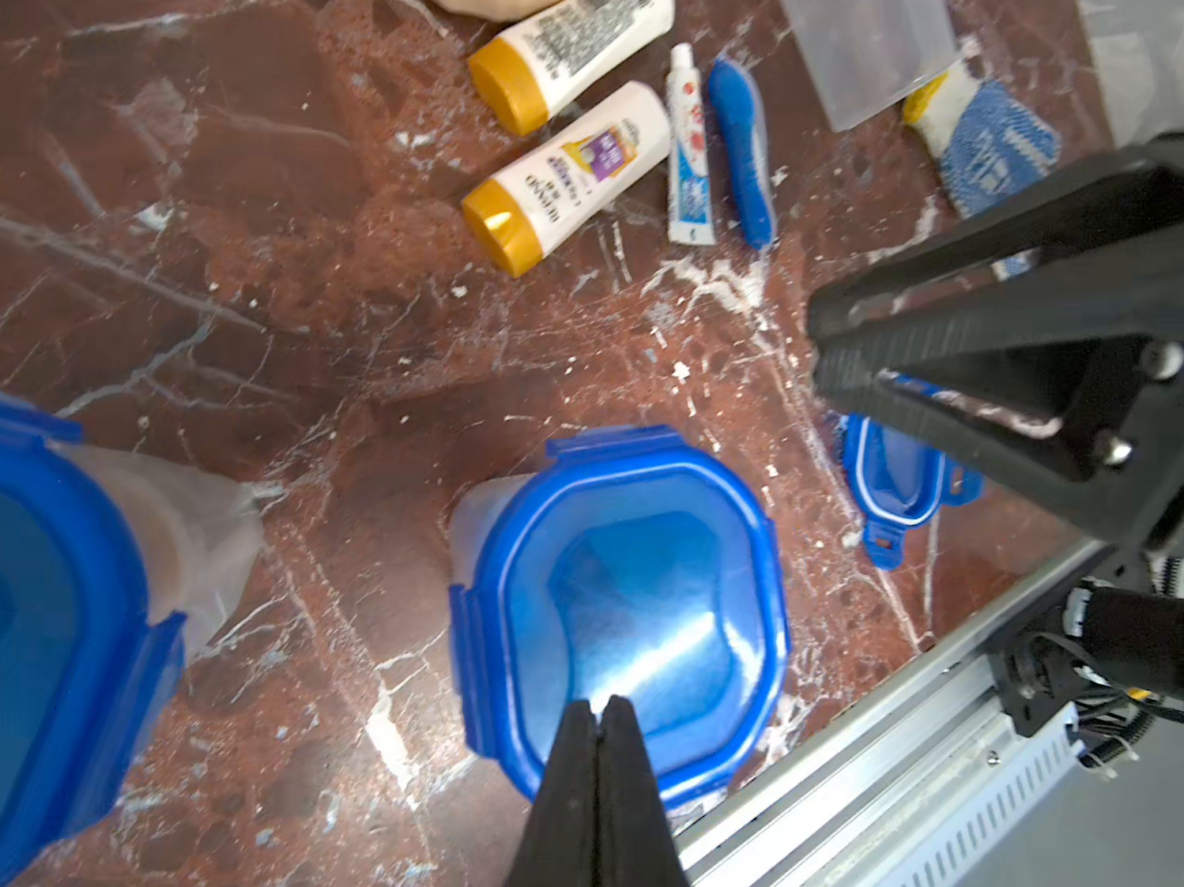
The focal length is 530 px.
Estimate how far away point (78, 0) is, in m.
0.215
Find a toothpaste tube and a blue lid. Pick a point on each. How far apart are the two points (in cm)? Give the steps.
Toothpaste tube: at (683, 84), depth ≈ 30.2 cm
Blue lid: at (625, 594), depth ≈ 12.5 cm
Offset in the image plane ≈ 22.4 cm
Depth offset = 30.2 − 12.5 = 17.7 cm
Distance = √(offset in the image plane² + depth offset²) = √(22.4² + 17.7²) = 28.5 cm
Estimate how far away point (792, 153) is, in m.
0.350
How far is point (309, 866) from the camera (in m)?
0.223
